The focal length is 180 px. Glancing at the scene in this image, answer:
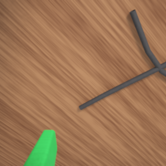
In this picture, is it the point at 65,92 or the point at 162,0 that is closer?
the point at 162,0

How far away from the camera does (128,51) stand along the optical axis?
0.19 metres

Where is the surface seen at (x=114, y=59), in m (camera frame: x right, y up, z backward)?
(0.033, 0.025, -0.193)

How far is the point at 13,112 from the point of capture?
0.24 m

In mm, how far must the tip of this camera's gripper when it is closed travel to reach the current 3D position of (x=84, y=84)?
123

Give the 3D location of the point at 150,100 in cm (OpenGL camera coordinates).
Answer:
(8.0, -2.0, -21.5)

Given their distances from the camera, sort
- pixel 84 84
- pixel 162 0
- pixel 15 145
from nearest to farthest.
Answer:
pixel 162 0 < pixel 84 84 < pixel 15 145

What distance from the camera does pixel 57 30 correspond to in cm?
18.2

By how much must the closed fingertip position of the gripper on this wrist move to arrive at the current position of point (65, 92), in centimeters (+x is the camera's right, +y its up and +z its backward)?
(-3.8, 1.7, -12.6)

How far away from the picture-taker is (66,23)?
7.01 inches

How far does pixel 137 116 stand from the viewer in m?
0.23

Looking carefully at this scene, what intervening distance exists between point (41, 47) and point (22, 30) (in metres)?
0.02

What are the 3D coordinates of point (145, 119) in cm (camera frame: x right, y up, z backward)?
(8.0, -4.7, -23.0)

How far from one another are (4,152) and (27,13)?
0.680 ft

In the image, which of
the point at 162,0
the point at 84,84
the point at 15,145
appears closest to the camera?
the point at 162,0

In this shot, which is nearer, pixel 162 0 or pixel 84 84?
pixel 162 0

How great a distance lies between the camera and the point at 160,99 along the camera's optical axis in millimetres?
214

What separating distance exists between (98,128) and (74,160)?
7.4cm

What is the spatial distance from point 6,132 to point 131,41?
20.4 centimetres

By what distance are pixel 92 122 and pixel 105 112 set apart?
0.080ft

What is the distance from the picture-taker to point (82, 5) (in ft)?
0.56

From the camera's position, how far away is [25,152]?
274mm

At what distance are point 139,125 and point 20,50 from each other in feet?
0.56

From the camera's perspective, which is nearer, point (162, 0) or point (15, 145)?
point (162, 0)

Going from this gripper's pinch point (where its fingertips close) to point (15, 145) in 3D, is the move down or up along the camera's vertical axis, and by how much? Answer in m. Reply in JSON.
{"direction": "down", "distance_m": 0.063}

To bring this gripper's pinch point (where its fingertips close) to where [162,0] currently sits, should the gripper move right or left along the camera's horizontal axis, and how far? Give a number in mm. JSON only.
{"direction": "right", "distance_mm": 54}

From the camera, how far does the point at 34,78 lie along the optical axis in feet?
0.69
